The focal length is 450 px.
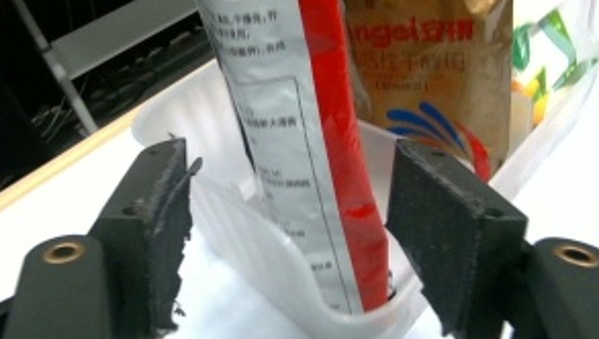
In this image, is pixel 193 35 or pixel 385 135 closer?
pixel 385 135

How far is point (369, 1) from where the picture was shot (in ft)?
0.65

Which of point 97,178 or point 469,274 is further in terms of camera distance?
point 97,178

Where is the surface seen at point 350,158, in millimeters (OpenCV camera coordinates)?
(14, -3, 129)

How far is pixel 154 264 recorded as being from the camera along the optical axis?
0.07 meters

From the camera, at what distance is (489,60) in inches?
7.63

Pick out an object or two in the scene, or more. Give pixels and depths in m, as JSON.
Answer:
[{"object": "red-and-silver packet", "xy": [299, 105], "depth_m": 0.118}, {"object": "brown packet", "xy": [432, 23], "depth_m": 0.191}]

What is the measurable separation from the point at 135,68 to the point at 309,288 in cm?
206.9

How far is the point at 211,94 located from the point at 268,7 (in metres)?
0.15

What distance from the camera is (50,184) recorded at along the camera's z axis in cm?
33.6

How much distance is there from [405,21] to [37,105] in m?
1.94

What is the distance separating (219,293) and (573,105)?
0.696ft

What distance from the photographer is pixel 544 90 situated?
244 mm

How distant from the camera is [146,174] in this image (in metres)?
0.08

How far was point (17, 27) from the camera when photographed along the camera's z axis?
1351 mm

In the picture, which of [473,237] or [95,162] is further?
[95,162]

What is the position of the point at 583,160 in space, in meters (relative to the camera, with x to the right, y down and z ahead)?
(0.158, -0.006, 0.266)

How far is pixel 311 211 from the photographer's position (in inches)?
5.49
